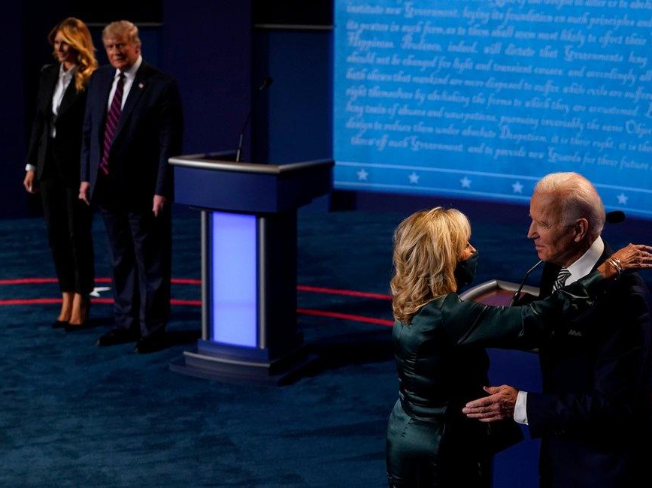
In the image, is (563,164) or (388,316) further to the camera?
(563,164)

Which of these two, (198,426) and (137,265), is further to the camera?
(137,265)

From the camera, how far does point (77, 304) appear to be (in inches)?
534

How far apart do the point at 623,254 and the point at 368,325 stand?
8.63 metres

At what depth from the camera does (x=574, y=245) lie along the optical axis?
18.1ft

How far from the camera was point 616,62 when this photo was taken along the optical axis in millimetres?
18187

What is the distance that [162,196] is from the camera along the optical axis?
40.0 feet

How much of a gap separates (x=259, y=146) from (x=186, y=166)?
10.2 m

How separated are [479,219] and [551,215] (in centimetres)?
1531

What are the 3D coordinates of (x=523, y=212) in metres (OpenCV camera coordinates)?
(1.78, -0.28, 20.31)

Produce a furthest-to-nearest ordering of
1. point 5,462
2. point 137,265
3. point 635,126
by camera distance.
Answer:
1. point 635,126
2. point 137,265
3. point 5,462

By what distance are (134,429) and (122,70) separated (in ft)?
8.91

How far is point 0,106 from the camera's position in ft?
67.1

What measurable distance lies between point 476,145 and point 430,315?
14075mm

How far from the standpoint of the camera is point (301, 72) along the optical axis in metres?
21.4

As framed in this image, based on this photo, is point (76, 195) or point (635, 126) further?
point (635, 126)

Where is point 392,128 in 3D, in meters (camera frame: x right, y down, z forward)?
(0.60, -1.05, 20.44)

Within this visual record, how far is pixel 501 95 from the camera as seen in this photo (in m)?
19.3

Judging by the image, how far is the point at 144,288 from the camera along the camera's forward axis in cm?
1270

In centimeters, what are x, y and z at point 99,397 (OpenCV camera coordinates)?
(-113, 77, 1127)

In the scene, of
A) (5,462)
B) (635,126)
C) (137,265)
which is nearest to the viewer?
(5,462)

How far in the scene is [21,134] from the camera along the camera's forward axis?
2058 cm

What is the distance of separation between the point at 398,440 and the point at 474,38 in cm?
1343
